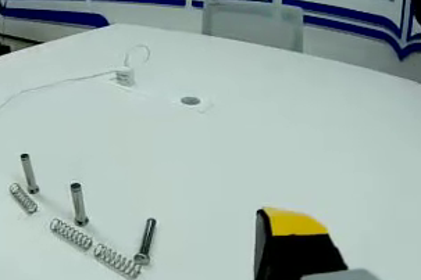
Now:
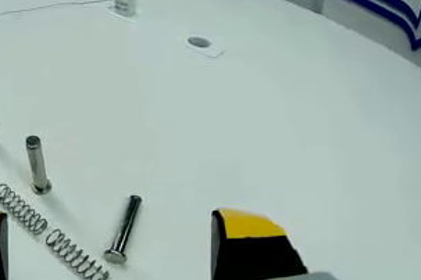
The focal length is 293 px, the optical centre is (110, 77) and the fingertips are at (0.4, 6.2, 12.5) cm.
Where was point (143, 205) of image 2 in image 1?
[158, 226]
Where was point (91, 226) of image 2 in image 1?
[120, 243]
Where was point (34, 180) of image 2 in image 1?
[76, 216]
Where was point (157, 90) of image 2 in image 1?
[161, 144]
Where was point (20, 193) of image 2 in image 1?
[69, 224]
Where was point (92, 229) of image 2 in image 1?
[121, 244]
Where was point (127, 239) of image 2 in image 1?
[149, 246]
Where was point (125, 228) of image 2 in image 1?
[146, 240]
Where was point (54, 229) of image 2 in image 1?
[98, 244]
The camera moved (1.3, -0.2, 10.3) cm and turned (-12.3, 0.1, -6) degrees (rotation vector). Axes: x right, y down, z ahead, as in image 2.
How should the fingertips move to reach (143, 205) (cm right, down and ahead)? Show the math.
In image 1: (158, 226)
Lens distortion: too large to triangulate
Estimated depth ≈ 22.5 cm
Right of the camera ≈ 2.8 cm
Down from the camera ≈ 10.7 cm
Offset = (right, down, depth) − fingertips = (2.8, 10.7, 22.5) − (0.4, 6.2, 12.5) = (2.4, 4.5, 10.0) cm
Between the fingers? no
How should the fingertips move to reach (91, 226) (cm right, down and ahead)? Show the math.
In image 1: (120, 243)
Lens distortion: too large to triangulate
Estimated depth ≈ 20.6 cm
Right of the camera ≈ -1.5 cm
Down from the camera ≈ 11.6 cm
Offset = (right, down, depth) − fingertips = (-1.5, 11.6, 20.6) − (0.4, 6.2, 12.5) = (-1.9, 5.4, 8.1) cm
Between the fingers? no
